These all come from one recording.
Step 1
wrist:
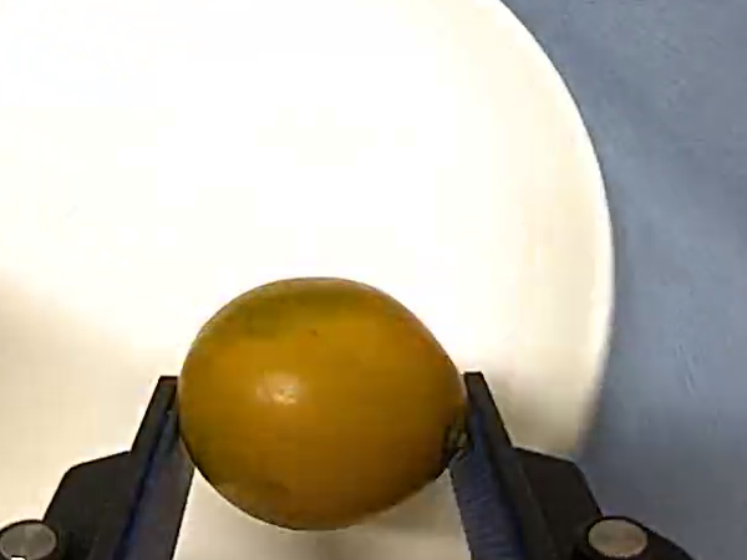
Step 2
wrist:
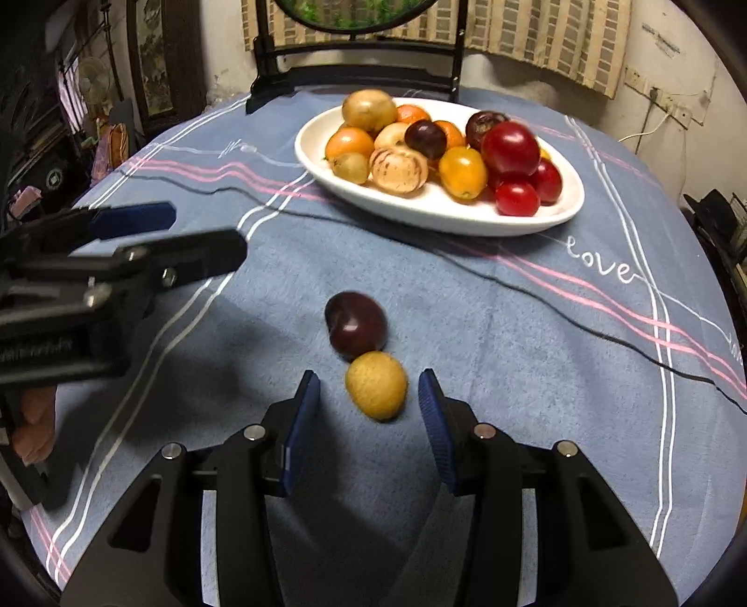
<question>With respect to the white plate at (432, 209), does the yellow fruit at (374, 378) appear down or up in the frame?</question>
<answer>down</answer>
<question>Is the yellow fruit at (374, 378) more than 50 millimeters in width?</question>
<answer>No.</answer>
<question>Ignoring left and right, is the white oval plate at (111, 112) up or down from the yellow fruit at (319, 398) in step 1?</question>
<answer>up</answer>
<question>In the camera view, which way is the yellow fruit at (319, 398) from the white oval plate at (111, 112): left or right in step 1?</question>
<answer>right</answer>
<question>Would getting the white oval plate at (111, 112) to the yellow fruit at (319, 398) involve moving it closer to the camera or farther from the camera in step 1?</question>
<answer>closer</answer>
